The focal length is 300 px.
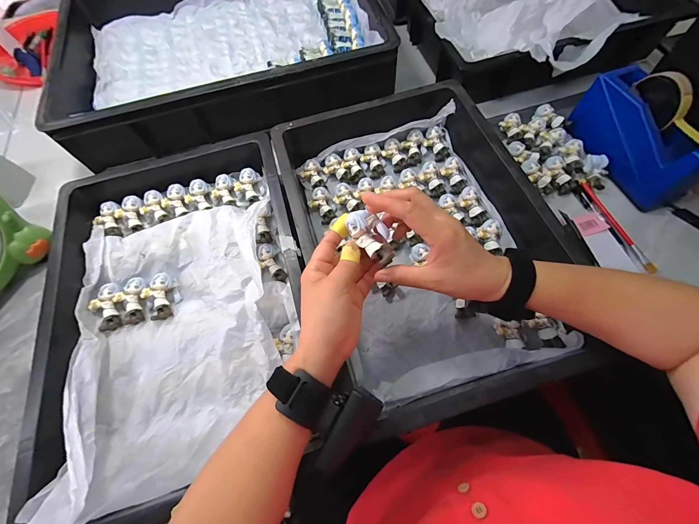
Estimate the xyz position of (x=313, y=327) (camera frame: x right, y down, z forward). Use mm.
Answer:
(-30, 56, 257)

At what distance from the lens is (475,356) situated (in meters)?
0.360

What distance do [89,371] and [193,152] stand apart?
31.1 cm

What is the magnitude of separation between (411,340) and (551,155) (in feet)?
1.268

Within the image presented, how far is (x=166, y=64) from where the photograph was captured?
1.933 feet

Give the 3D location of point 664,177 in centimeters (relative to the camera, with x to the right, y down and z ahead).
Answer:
(41.5, -11.1, 39.5)

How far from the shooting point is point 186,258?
423 millimetres

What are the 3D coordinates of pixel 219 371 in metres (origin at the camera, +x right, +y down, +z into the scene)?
(-0.153, 0.129, 0.354)

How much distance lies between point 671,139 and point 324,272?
1.565 ft

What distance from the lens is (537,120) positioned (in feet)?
1.628

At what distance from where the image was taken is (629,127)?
416 millimetres

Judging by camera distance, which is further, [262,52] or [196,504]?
[262,52]

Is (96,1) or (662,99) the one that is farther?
(96,1)

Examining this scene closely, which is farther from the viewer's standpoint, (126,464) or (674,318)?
(126,464)

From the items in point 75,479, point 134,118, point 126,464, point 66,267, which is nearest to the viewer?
point 75,479

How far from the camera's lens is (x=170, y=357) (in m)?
0.367

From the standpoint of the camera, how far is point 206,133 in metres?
0.530

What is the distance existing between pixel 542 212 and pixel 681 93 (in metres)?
0.231

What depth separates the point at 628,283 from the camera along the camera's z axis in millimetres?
263

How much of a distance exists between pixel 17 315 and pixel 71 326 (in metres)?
0.194

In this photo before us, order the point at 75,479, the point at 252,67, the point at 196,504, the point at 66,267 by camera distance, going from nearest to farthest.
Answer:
the point at 196,504, the point at 75,479, the point at 66,267, the point at 252,67

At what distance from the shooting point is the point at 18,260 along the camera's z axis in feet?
1.484

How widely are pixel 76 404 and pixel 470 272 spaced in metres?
0.427
